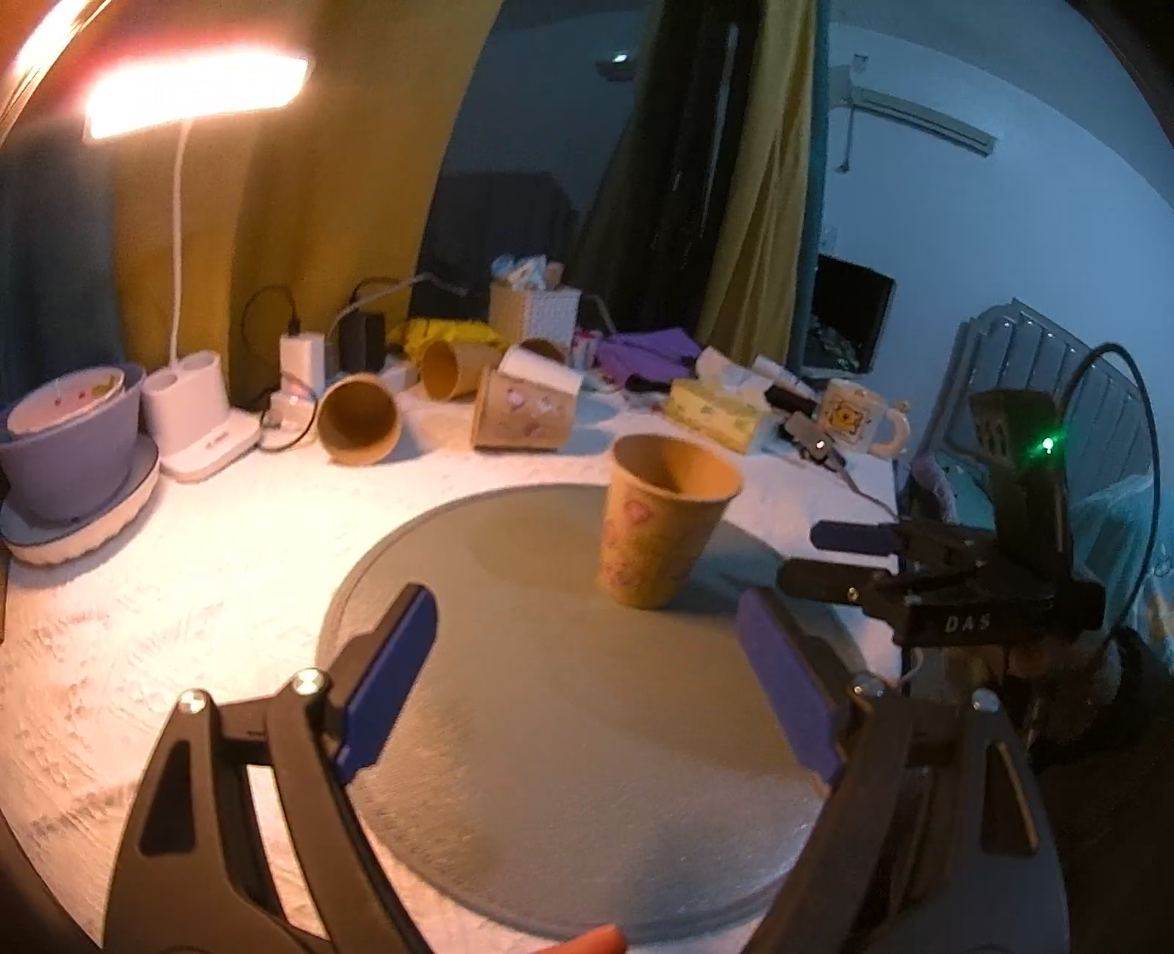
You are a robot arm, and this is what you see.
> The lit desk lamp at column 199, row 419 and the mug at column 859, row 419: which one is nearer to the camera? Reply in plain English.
Weighing the lit desk lamp at column 199, row 419 against the mug at column 859, row 419 for camera distance, the nearer is the lit desk lamp.
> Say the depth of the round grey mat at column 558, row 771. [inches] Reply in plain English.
The round grey mat at column 558, row 771 sits 6.2 in from the camera.
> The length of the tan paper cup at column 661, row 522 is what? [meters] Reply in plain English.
The actual length of the tan paper cup at column 661, row 522 is close to 0.100 m.
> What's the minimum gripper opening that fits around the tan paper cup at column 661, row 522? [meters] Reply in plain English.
The tan paper cup at column 661, row 522 has a width of 0.059 m.
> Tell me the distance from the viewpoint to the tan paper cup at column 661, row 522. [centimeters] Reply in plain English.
In camera coordinates, the tan paper cup at column 661, row 522 has a depth of 21.4 cm.
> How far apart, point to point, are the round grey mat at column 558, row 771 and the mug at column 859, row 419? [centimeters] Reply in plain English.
From the round grey mat at column 558, row 771 to the mug at column 859, row 419 it is 58.7 cm.
